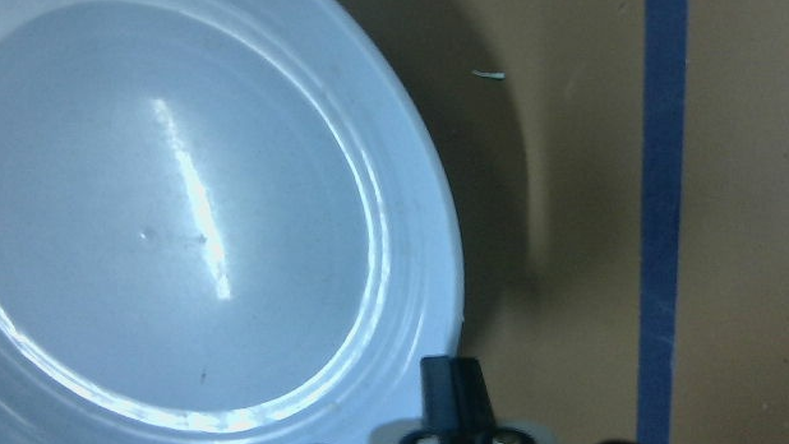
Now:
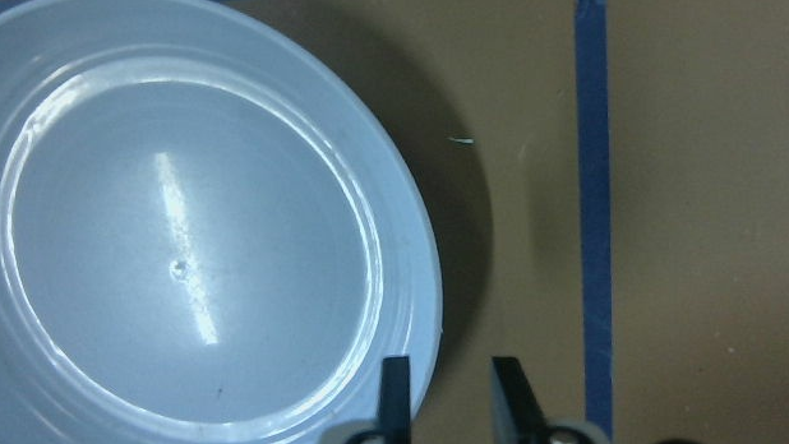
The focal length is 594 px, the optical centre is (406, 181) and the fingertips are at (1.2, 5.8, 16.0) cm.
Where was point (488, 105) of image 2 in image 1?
[525, 26]
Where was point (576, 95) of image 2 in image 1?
[644, 9]
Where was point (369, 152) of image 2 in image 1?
[368, 91]
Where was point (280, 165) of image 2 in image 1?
[258, 109]
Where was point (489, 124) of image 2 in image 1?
[526, 52]
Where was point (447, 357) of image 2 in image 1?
[469, 346]
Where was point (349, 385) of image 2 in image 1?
[352, 373]
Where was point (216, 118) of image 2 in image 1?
[178, 50]
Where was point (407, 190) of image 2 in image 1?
[418, 142]
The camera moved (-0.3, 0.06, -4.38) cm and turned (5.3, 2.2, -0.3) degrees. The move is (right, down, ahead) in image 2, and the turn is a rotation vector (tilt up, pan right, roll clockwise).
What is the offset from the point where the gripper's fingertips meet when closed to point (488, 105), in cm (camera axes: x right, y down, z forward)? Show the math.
In image 1: (525, 26)
Lens distortion: small
With the camera's turn undone = (525, 26) rotated by (-5.3, -2.2, 0.3) degrees = (500, 85)
Shift in y = 85 - 105 = -20 px
Pixels from centre = 85 - 181 = -96 px
Depth = (focal length × move down - pixels from centre × move ahead) / shift = (594 × 0.06 - (-96) × (-4.38)) / (-20) = (35.64 - 420.48) / (-20) = -384.84 / (-20) = 19.2 cm
Right of the camera = (x - centre x) × depth / focal length = (488 - 406) × 19.2 / 594 = 2.7 cm
Down from the camera = (y - centre y) × depth / focal length = (105 - 181) × 19.2 / 594 = -2.5 cm
From the fingertips = (right, down, depth) - fingertips = (2.7, -2.5, 19.2) - (1.2, 5.8, 16.0) = (1.5, -8.3, 3.2) cm
Between the fingers? no
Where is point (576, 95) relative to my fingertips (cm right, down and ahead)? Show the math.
In image 1: (644, 9)
Lens distortion: small
With the camera's turn undone = (644, 9) rotated by (-5.3, -2.2, 0.3) degrees = (614, 70)
Shift in x = 614 - 576 = 38 px
Pixels from centre = 614 - 406 = 208 px
Depth = (focal length × move right - pixels from centre × move ahead) / shift = (594 × (-0.3) - 208 × (-4.38)) / 38 = (-178.2 - (-911.04)) / 38 = 732.84 / 38 = 19.3 cm
Right of the camera = (x - centre x) × depth / focal length = (576 - 406) × 19.3 / 594 = 5.5 cm
Down from the camera = (y - centre y) × depth / focal length = (95 - 181) × 19.3 / 594 = -2.8 cm
From the fingertips = (right, down, depth) - fingertips = (5.5, -2.8, 19.3) - (1.2, 5.8, 16.0) = (4.3, -8.6, 3.3) cm
Between the fingers? no
